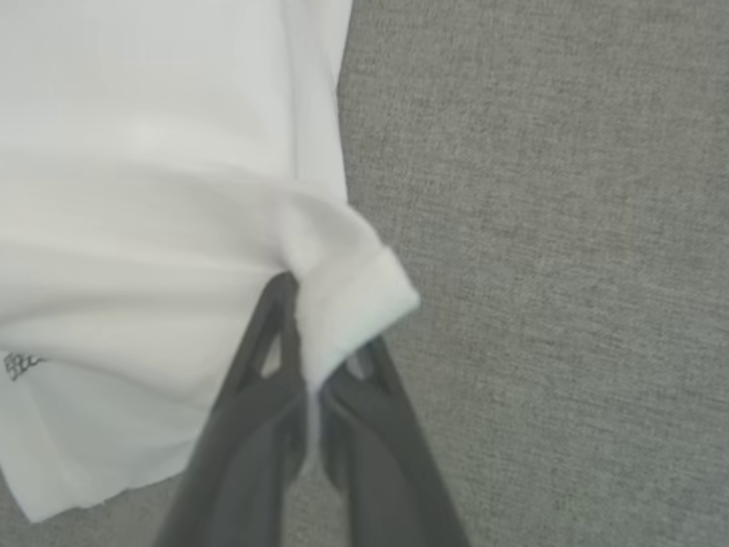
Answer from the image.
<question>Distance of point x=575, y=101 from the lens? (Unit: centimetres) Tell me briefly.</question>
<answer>The distance from the camera to point x=575, y=101 is 17.6 cm.</answer>
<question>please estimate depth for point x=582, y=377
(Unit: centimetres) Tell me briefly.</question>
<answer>Along the camera's viewing axis, point x=582, y=377 is 16.9 cm out.</answer>
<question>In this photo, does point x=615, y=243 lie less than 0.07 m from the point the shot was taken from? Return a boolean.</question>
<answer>false</answer>
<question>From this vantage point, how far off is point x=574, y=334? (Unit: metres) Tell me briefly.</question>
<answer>Along the camera's viewing axis, point x=574, y=334 is 0.170 m out.</answer>
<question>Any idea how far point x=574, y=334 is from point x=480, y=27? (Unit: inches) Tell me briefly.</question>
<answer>Measured point to point, point x=574, y=334 and point x=480, y=27 are 3.4 in apart.</answer>
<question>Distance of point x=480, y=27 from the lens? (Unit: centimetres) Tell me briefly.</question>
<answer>Point x=480, y=27 appears at a camera distance of 18.2 cm.</answer>
